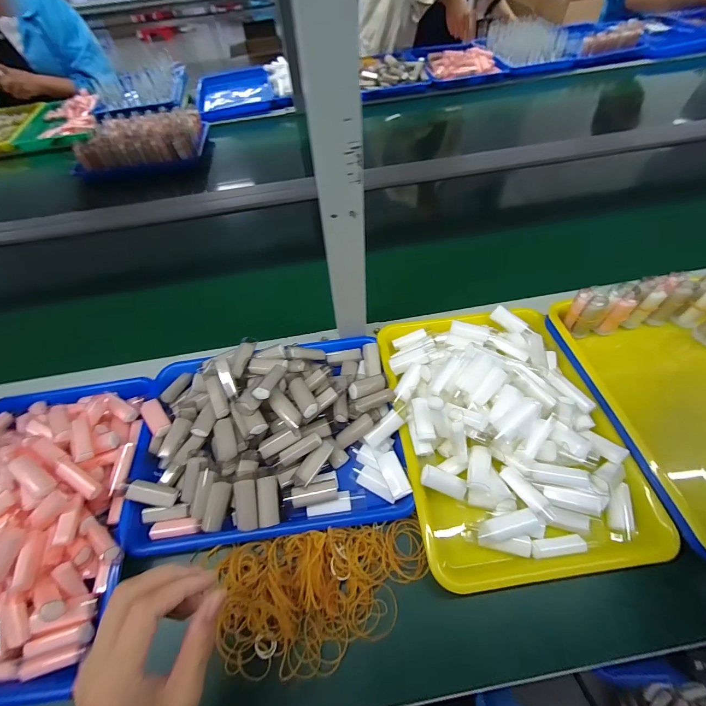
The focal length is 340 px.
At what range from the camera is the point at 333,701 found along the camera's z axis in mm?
337

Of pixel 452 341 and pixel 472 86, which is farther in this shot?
pixel 472 86

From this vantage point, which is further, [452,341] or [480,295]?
[480,295]

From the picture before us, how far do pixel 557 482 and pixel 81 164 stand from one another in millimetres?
1148

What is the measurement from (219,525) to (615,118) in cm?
210.9

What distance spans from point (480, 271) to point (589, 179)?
0.810 m

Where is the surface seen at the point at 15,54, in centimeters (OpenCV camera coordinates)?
(-101.8, -89.4, 103.0)

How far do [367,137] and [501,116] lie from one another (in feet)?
4.829

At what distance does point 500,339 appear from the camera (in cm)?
47.8

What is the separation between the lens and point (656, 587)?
0.363 meters

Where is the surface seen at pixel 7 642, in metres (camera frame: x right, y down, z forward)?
(-0.315, 0.263, 0.292)

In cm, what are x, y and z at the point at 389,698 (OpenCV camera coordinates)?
(3.8, 36.0, 34.1)

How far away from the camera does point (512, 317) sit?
0.482 m

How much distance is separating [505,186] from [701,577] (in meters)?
2.650

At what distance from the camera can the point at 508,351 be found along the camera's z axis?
466 millimetres

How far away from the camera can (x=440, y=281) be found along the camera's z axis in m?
2.386

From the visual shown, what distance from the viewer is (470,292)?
89.68 inches

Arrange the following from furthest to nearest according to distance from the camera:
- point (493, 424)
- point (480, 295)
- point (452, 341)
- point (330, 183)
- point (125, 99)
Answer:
point (480, 295), point (125, 99), point (452, 341), point (493, 424), point (330, 183)

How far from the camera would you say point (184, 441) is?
0.398 metres

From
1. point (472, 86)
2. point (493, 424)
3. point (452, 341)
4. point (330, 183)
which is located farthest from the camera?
point (472, 86)

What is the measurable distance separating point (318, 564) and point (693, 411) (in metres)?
0.581

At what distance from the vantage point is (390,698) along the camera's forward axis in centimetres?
34.1

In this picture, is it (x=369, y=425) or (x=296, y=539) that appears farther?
(x=369, y=425)
